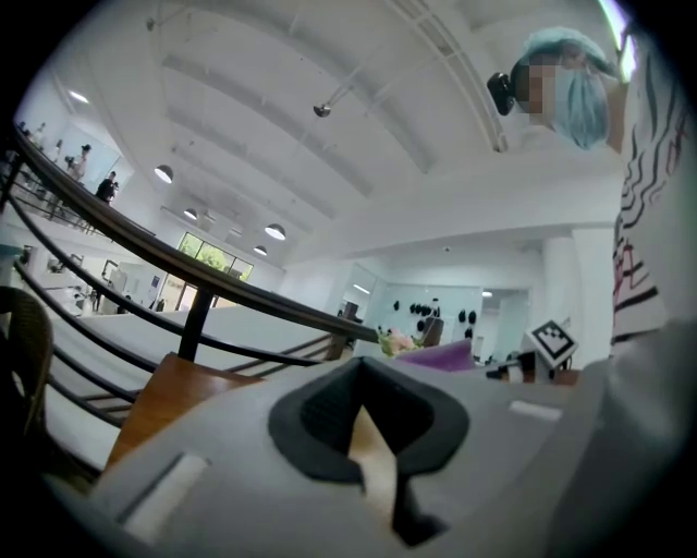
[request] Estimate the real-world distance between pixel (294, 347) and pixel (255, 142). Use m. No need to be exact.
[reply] 4.72 m.
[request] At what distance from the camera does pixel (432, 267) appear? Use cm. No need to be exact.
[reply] 458 cm.
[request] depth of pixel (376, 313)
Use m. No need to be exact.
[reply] 5.22 m.
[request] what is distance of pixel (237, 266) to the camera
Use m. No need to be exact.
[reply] 5.43 m.
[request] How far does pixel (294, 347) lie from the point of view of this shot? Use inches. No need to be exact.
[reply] 84 in.
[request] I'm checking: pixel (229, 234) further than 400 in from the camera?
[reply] No.
